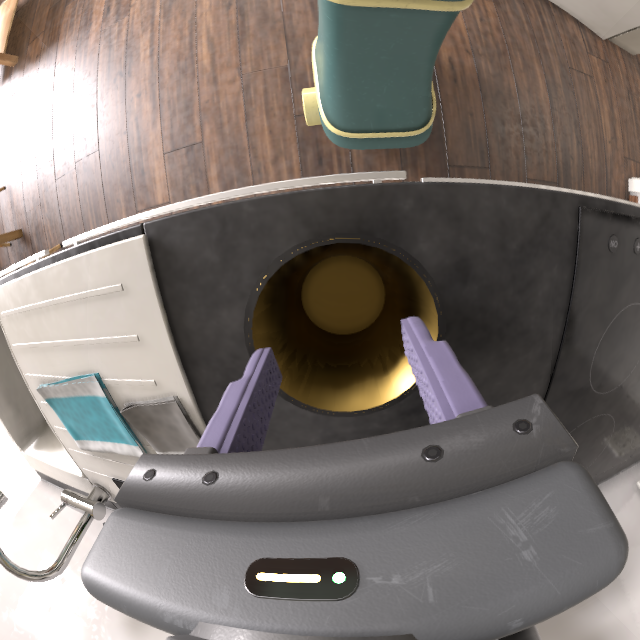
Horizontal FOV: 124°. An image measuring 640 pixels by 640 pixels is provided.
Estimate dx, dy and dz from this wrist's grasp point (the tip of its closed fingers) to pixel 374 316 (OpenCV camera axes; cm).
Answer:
(4.0, -1.9, 11.4)

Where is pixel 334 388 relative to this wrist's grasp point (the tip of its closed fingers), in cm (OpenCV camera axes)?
(0.2, 3.8, 7.5)

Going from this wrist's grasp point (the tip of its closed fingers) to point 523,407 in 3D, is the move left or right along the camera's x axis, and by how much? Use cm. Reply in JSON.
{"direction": "right", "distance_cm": 3.6}

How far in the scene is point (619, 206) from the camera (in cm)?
19.7

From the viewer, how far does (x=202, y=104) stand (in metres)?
0.92

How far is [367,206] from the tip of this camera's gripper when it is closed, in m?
0.14

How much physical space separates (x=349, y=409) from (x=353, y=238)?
123 mm

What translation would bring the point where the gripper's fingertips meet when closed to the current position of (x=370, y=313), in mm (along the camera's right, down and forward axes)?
(36, -21, 113)

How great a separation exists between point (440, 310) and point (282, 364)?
0.388 ft

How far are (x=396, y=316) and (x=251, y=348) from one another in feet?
0.39

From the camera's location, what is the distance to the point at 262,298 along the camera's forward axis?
18.8 cm

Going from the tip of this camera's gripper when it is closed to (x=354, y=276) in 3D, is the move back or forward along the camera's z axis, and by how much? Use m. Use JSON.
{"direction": "forward", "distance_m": 0.101}

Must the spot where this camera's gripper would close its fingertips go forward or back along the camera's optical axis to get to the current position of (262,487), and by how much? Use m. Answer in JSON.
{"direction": "back", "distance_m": 0.096}

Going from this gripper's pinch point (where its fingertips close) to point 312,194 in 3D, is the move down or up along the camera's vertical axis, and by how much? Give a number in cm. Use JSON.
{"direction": "up", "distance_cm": 11.9}

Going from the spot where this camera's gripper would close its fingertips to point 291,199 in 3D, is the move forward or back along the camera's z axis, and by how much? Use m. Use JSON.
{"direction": "forward", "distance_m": 0.081}

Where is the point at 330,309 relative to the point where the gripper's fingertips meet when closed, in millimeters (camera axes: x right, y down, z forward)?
(0, -25, 114)

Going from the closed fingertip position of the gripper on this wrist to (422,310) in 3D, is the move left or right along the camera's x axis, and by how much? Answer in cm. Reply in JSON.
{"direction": "right", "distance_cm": 6.1}

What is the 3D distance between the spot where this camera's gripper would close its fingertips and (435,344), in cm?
5.4

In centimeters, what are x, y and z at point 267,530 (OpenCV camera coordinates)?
(-1.0, 3.9, 4.5)

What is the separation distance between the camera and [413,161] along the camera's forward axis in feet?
3.23
